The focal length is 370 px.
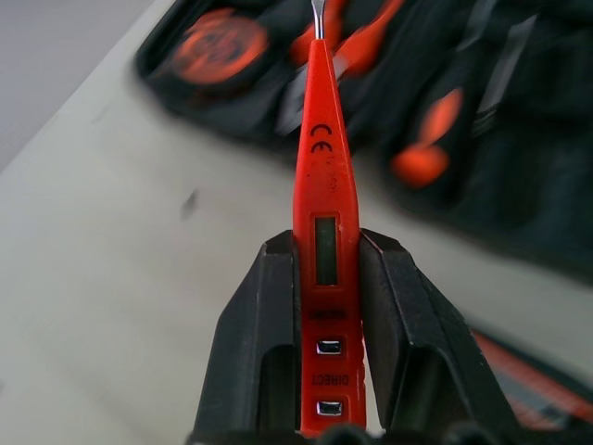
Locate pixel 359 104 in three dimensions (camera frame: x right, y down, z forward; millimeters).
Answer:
(32, -61, 186)

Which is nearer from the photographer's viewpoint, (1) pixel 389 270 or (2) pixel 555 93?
(1) pixel 389 270

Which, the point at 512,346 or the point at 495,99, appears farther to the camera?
the point at 495,99

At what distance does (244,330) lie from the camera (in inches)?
2.45

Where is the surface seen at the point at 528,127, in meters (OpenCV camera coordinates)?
(0.115, -0.048, 0.181)

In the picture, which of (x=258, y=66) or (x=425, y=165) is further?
(x=258, y=66)

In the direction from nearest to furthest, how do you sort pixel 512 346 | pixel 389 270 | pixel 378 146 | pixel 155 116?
pixel 389 270, pixel 512 346, pixel 378 146, pixel 155 116

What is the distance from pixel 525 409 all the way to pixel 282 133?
6.21 inches

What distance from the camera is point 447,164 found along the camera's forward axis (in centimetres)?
17.4

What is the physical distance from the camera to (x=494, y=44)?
20.1cm

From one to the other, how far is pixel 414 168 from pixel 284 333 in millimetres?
133

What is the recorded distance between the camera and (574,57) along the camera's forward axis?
190 millimetres

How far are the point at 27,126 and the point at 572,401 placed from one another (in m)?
0.320

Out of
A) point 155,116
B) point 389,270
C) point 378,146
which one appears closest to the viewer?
point 389,270

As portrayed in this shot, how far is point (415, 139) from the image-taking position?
17.7 centimetres

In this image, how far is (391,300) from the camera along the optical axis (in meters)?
0.066

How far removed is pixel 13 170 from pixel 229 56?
0.148 m

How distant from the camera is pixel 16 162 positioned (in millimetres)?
223

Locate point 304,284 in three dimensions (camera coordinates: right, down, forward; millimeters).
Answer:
(2, 14, 87)

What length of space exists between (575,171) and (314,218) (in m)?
0.153

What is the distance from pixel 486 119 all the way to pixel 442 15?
0.071 meters

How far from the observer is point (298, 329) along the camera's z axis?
0.062 meters

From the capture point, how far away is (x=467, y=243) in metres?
0.177
